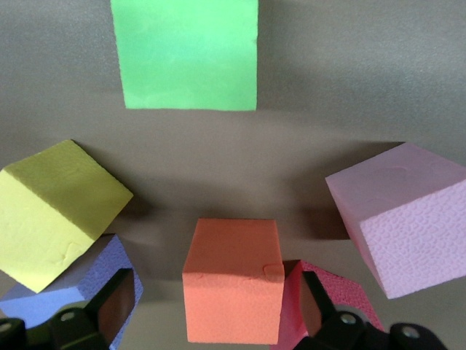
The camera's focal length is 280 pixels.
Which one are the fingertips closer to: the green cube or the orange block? The orange block
